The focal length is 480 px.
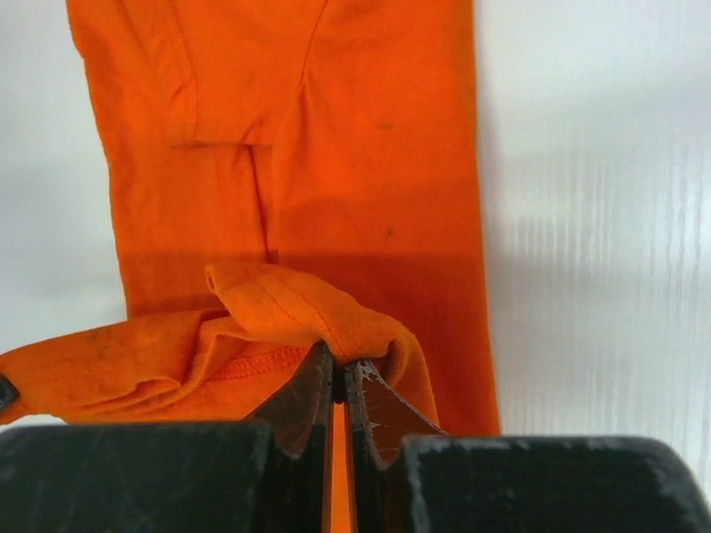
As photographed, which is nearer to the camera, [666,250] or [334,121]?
[666,250]

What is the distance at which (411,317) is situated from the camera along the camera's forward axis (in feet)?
0.68

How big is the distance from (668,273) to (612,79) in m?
0.07

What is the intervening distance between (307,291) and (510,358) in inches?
3.76

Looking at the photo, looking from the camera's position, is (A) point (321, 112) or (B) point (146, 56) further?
(B) point (146, 56)

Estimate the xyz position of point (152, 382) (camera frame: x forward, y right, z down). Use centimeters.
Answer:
(20.5, -8.8, 5.0)

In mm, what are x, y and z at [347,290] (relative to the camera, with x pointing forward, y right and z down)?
(217, -4, 11)

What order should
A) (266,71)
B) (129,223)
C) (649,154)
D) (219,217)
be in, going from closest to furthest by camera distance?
(649,154) → (266,71) → (219,217) → (129,223)

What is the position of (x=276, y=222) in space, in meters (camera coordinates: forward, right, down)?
(0.231, -0.038, -0.021)

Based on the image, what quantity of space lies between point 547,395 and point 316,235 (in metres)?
0.12

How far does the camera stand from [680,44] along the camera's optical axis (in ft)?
0.55

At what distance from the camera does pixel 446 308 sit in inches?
7.92

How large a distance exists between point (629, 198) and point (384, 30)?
11.5 cm

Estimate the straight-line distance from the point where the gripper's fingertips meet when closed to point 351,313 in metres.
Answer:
0.01

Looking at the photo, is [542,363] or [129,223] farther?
[129,223]

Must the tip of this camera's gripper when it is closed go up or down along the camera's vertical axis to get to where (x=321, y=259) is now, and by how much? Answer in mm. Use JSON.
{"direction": "up", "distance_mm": 32}

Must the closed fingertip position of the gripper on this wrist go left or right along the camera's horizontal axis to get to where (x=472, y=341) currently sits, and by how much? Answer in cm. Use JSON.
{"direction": "right", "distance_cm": 5.3}

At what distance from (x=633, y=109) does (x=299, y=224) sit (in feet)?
0.46

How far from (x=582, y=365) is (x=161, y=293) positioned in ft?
0.71

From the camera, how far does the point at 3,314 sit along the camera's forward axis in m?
0.36

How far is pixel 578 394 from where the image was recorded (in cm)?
19.3

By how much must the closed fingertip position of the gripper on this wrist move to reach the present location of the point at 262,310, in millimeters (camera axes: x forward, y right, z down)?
(13, -26, -14)

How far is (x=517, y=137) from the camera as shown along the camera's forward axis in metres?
0.19

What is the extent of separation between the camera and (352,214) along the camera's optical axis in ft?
0.70

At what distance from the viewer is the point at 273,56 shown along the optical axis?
0.713 ft

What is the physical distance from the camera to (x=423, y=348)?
0.677ft

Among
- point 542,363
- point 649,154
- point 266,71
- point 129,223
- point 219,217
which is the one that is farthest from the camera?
point 129,223
